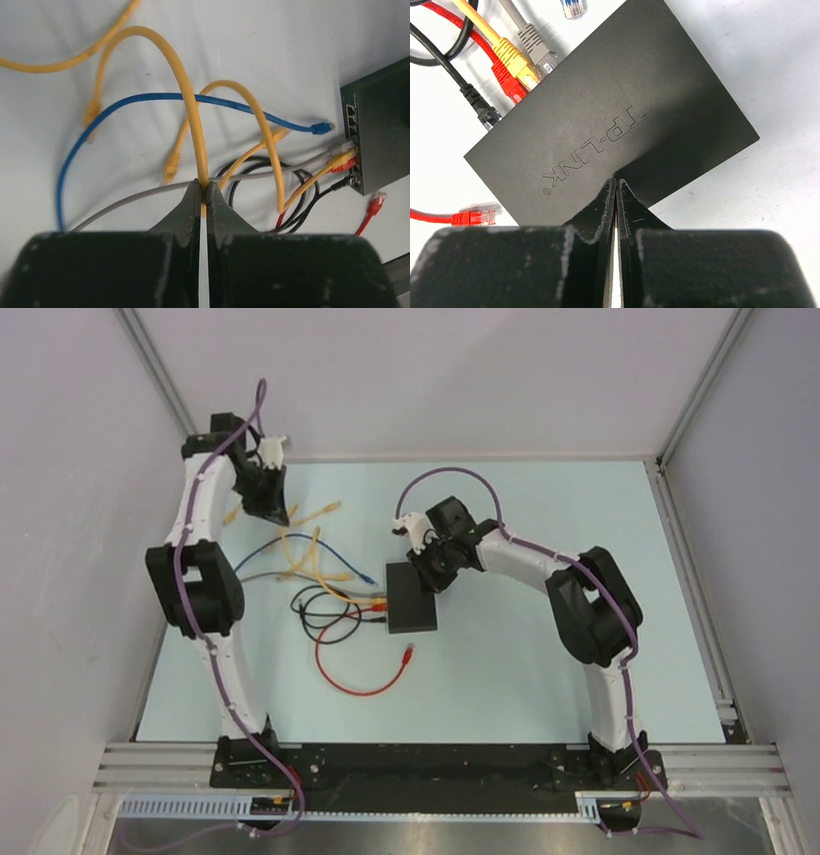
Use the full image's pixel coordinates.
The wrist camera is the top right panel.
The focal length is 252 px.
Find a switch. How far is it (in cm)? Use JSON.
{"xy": [621, 109], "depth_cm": 14.2}
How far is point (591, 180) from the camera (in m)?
0.16
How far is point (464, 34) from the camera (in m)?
0.16
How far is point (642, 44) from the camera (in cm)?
13.2
